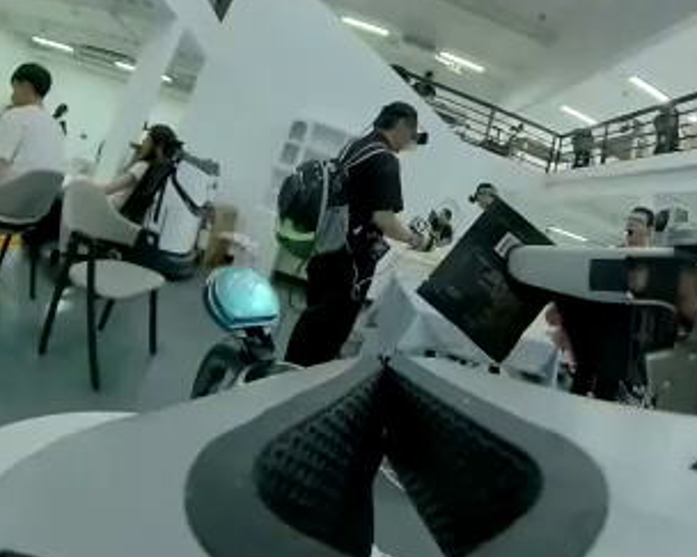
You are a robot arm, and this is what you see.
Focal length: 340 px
Input: How far are point (193, 113) and point (239, 338) from each other? Report lengths in m.
Output: about 4.49 metres
Input: How far are point (445, 49) and point (468, 186) from each other? Report lengths in m.
Output: about 5.39 metres
Input: How far are point (189, 51) and point (189, 28) from each other? Report lengths in m.
Output: about 1.11 metres
Input: Estimate depth: point (461, 177). Report lengths in m.
Output: about 4.62 metres
Input: How far does point (189, 28) lie from the point of view of this shot? Report lengths in m.
Output: about 3.10 metres
Input: How far is point (193, 113) from where the picture was taken? Report lengths in m.
Output: about 3.91 metres
